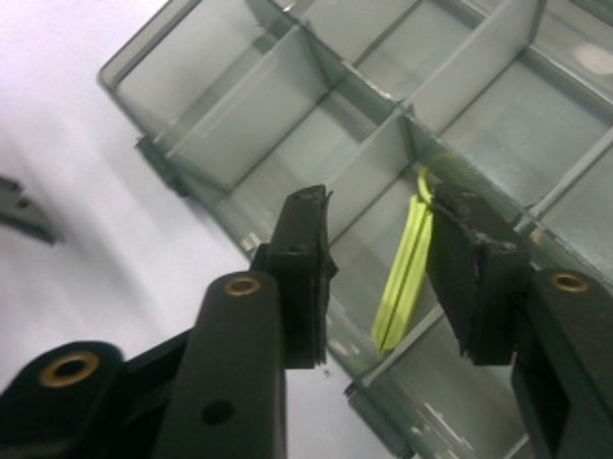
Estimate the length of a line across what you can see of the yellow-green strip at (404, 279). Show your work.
Actual size: about 6.1 cm
Edges: (383, 352), (430, 191)
Size in pixels = sqrt((430 - 383)^2 + (352 - 191)^2) = 168 px
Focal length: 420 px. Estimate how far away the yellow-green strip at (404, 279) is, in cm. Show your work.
Depth = focal length * actual size / size in pixels = 420 * 6.1 / 168 = 15.2 cm
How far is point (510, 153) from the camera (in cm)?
15.7
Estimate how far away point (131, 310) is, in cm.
18.0
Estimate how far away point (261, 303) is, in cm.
6.8
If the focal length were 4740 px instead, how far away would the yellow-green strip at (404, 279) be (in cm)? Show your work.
Depth = focal length * actual size / size in pixels = 4740 * 6.1 / 168 = 172.1 cm
